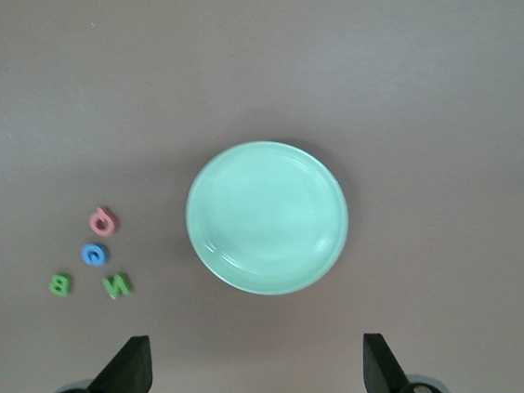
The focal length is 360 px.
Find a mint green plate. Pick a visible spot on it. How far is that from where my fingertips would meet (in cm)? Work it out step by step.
Where the fingertips would meet: at (257, 340), depth ≈ 16.4 cm
Mint green plate: at (267, 219), depth ≈ 46.9 cm
Ahead = object depth − fingertip depth = 46.9 − 16.4 = 30.5 cm
Right of the fingertips ≈ -0.7 cm
Down from the fingertips ≈ -4.7 cm
Straight-line distance = √(ahead² + right² + down²) = √(30.5² + (-0.7)² + (-4.7)²) = 30.9 cm
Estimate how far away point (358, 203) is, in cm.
46.0
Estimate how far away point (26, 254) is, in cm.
51.1
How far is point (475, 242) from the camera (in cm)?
46.4
